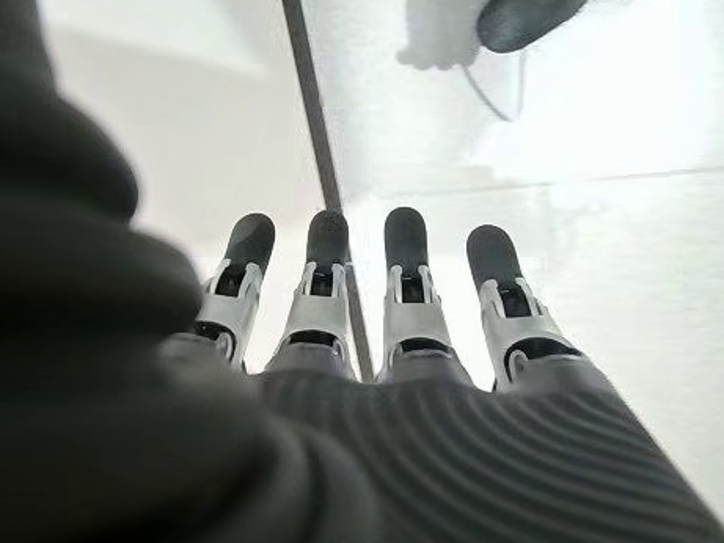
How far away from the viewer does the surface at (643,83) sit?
0.477 metres
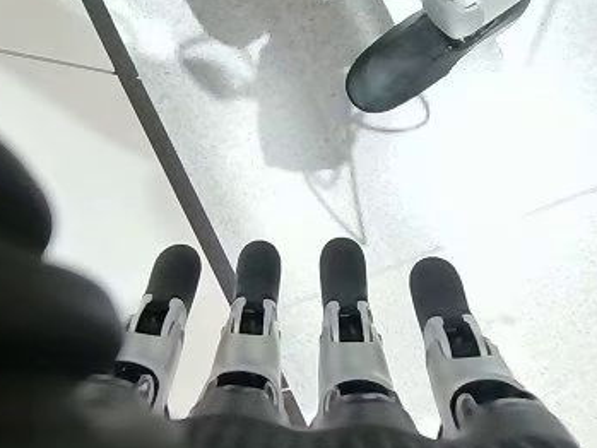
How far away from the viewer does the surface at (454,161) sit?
0.525 metres
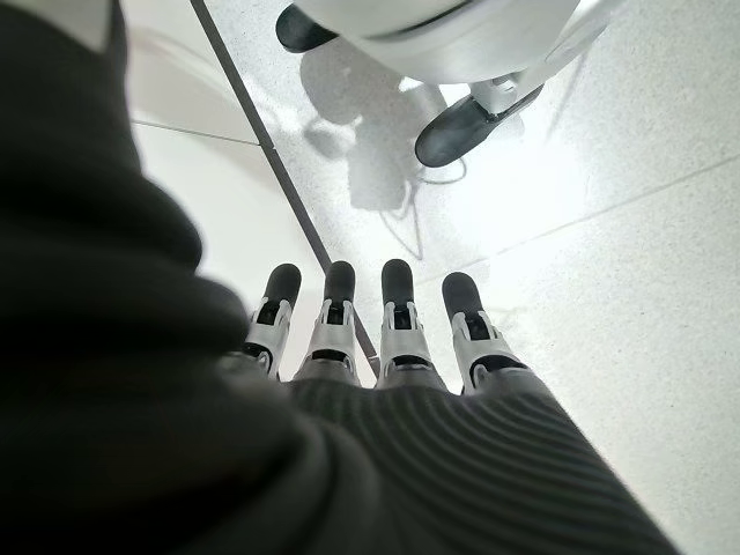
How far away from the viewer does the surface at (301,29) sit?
0.464 metres
